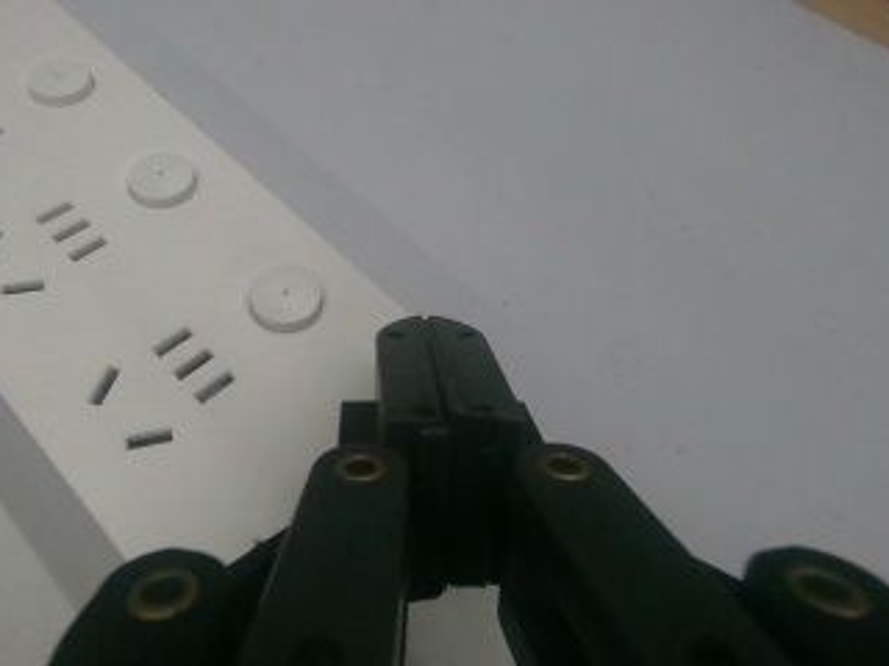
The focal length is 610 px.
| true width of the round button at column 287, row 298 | 1.4 cm. |
